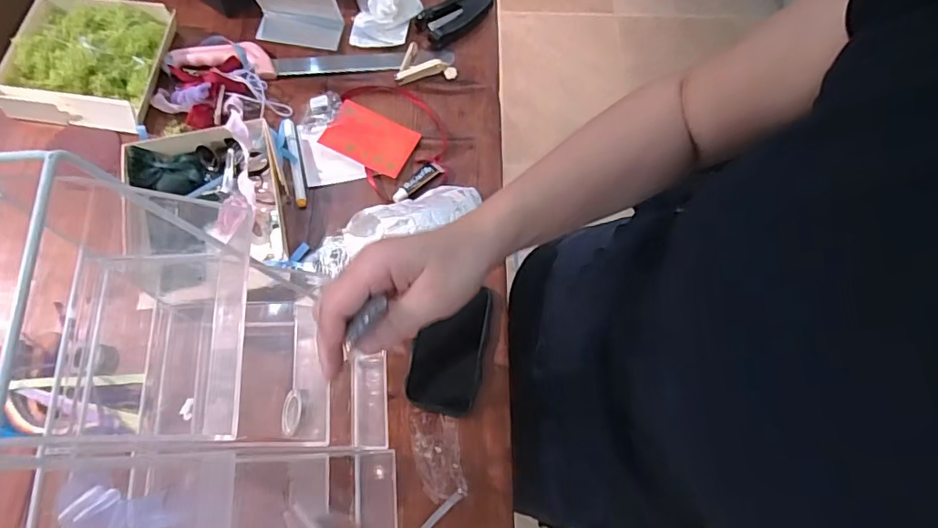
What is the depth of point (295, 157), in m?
0.675
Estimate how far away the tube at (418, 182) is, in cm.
67.4
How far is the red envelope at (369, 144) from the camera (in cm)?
70.5
